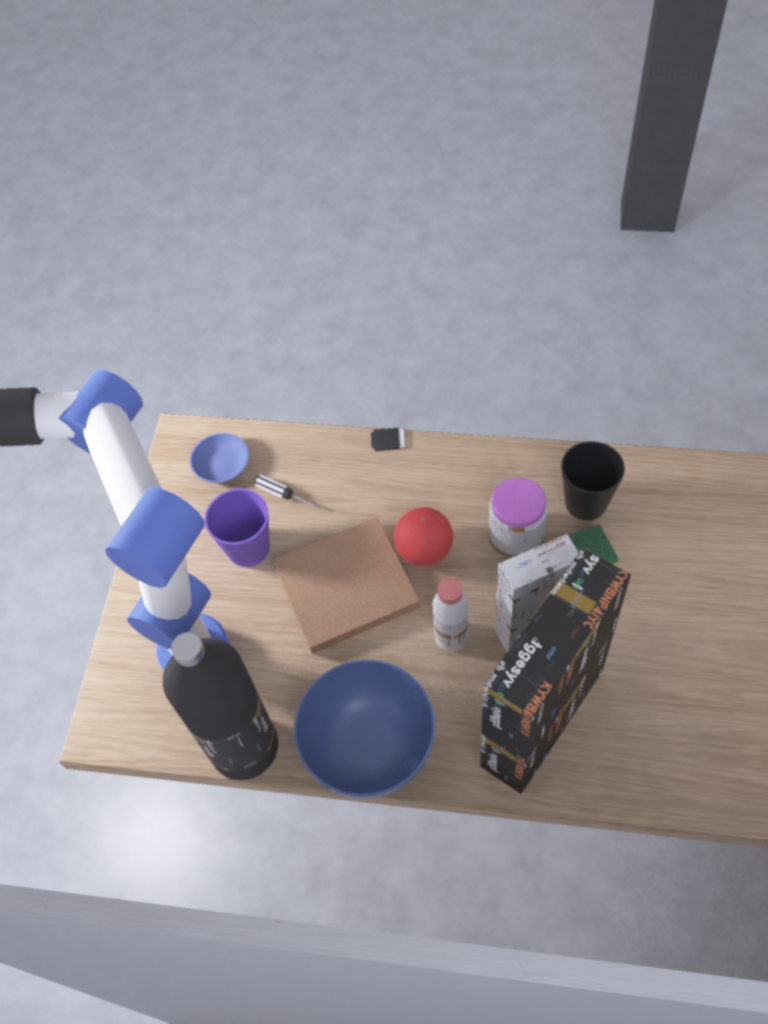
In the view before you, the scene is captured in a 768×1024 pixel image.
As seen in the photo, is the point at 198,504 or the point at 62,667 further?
the point at 62,667

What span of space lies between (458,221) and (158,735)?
199.1cm

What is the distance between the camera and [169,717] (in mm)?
1326

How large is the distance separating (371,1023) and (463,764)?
1.107 feet

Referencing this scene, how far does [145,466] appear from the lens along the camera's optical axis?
3.674 feet

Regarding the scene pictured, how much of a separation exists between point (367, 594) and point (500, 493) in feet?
0.720

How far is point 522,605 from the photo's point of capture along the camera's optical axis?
48.30 inches

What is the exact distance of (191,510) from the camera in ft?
3.441

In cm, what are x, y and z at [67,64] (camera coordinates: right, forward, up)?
(-103.2, 338.7, 145.9)

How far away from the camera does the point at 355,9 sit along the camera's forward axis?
343.2cm

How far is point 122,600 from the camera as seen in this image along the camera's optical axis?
1.417m

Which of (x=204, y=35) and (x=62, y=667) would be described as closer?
(x=62, y=667)

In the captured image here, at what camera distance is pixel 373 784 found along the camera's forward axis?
1.250 m

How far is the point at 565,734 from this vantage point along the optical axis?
128.0cm

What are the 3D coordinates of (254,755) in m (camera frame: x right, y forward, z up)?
(-0.153, 1.224, -0.287)

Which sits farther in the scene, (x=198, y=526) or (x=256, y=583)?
(x=256, y=583)

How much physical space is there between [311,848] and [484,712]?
3.569 feet
